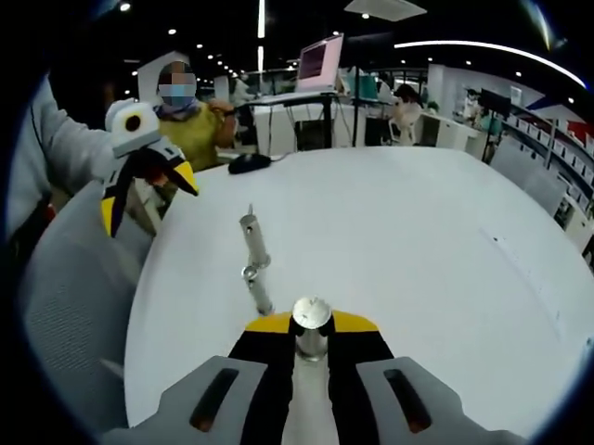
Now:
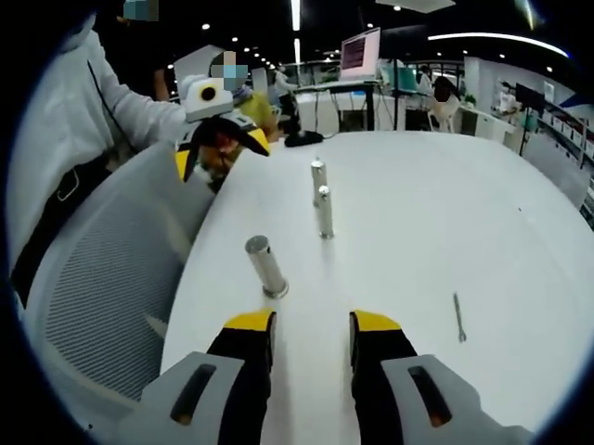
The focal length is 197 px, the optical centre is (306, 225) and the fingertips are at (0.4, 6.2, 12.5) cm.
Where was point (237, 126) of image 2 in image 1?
[164, 159]
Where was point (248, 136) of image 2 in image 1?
[174, 172]
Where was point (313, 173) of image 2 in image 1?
[244, 231]
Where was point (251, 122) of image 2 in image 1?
[179, 153]
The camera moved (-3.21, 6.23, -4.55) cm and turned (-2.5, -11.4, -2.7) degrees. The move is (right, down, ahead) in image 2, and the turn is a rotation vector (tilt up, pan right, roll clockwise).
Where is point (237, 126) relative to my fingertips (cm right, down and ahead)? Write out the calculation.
Match in image 1: (164, 159)
Lens distortion: too large to triangulate
Depth by eye ≈ 24.3 cm
Right of the camera ≈ -9.8 cm
Down from the camera ≈ -14.2 cm
From the fingertips = (right, down, depth) − fingertips = (-9.8, -14.2, 24.3) − (0.4, 6.2, 12.5) = (-10.2, -20.4, 11.8) cm
Between the fingers? no
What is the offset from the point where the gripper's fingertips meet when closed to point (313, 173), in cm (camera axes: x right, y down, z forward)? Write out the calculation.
Match in image 1: (244, 231)
Lens distortion: small
Corrected for the turn = (244, 231) rotated by (2.5, 11.4, 2.7) degrees = (285, 220)
Parallax in y = 220 − 173 = 47 px
Pixels from centre = 220 − 225 = -5 px
Depth = (focal length × move down − pixels from centre × move ahead) ÷ parallax = (197 × 6.23 − (-5) × (-4.55)) ÷ 47 = (1227.31 − 22.75) ÷ 47 = 1204.56 ÷ 47 = 25.6 cm
Right of the camera ≈ 1.0 cm
Down from the camera ≈ -7.0 cm
From the fingertips = (right, down, depth) − fingertips = (1.0, -7.0, 25.6) − (0.4, 6.2, 12.5) = (0.6, -13.2, 13.1) cm
Between the fingers? no
